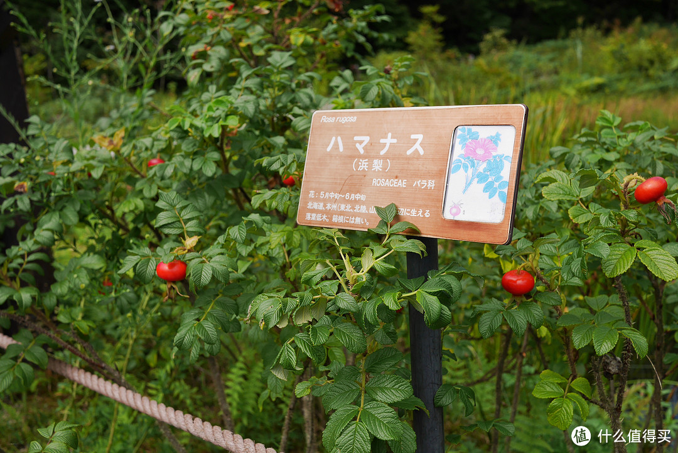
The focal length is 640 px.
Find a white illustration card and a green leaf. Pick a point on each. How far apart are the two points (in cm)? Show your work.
White illustration card: at (479, 173), depth ~ 54.5 cm
Green leaf: at (388, 387), depth ~ 50.4 cm
Difference across the image ~ 19.0 cm
Depth difference = 54.5 - 50.4 = 4.1 cm
Distance = sqrt(difference across the image**2 + depth difference**2) = sqrt(19.0**2 + 4.1**2) = 19.4 cm
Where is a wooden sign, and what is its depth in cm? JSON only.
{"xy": [417, 169], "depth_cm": 57.7}
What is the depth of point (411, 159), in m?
0.583
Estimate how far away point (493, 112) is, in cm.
54.8
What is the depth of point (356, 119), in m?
0.623
